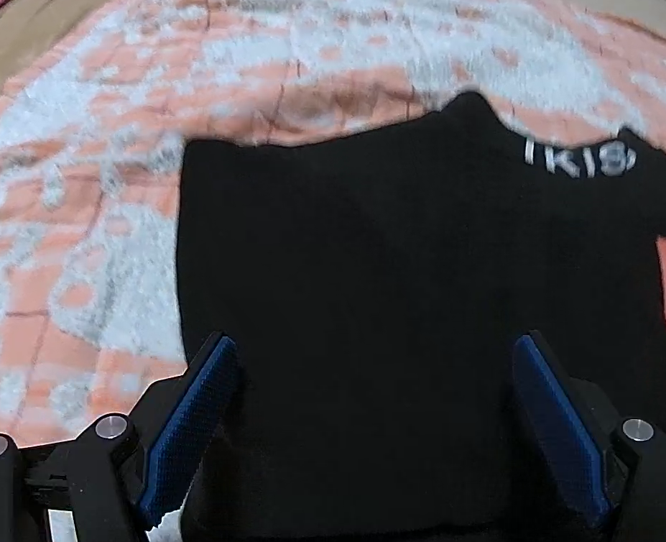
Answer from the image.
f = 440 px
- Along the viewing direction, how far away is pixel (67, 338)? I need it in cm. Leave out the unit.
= 16.0
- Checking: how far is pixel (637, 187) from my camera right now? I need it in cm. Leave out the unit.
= 21.8
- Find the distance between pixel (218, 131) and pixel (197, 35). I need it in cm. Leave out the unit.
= 14.4
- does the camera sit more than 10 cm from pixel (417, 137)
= Yes.
